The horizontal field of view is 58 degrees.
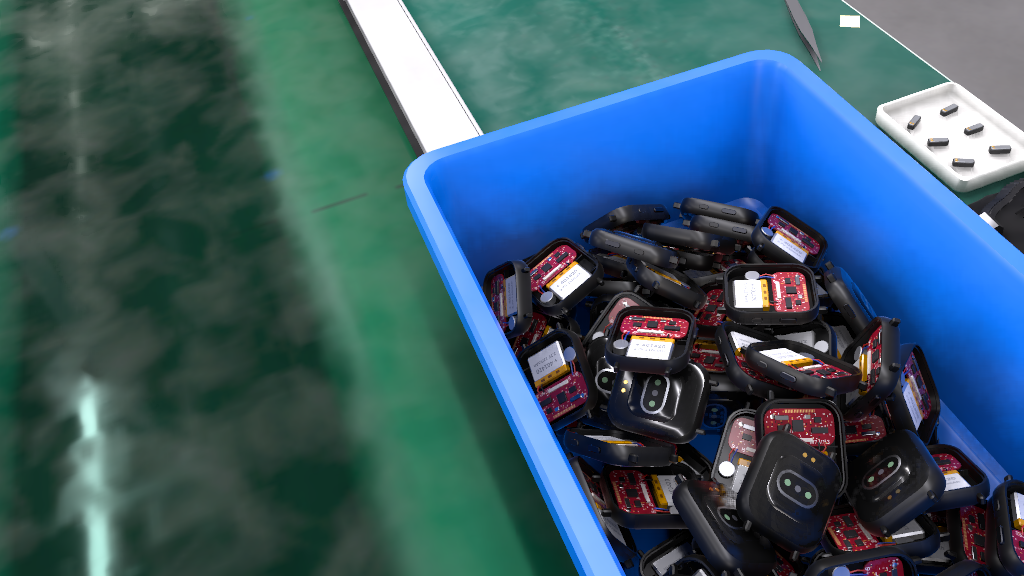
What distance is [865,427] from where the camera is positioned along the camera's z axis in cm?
41.7

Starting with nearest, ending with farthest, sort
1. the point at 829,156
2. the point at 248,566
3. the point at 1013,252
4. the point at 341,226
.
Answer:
the point at 1013,252 < the point at 248,566 < the point at 829,156 < the point at 341,226

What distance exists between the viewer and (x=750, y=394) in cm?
40.2

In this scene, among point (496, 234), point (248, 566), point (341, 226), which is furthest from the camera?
point (341, 226)

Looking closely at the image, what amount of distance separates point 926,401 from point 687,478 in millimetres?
115

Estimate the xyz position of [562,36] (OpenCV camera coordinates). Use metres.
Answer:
(0.039, -0.194, 0.718)

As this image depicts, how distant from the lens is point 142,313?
22.25 inches

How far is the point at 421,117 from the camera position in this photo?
0.663m

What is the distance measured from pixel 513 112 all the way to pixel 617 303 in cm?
24.5

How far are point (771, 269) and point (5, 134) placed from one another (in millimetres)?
594

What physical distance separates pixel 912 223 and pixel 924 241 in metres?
0.010

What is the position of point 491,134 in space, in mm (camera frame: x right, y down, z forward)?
(-11, -79, 481)

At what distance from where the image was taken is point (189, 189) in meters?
0.646

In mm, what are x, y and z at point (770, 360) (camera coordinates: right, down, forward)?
(111, 31, 400)

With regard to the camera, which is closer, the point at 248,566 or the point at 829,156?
the point at 248,566

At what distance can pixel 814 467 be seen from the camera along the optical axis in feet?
1.257

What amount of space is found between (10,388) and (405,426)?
0.239 meters

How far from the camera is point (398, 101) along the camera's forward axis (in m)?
0.689

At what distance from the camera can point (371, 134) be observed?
66.5 cm

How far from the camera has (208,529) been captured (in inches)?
17.89

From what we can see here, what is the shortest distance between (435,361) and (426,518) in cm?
9.7

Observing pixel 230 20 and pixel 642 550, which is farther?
pixel 230 20
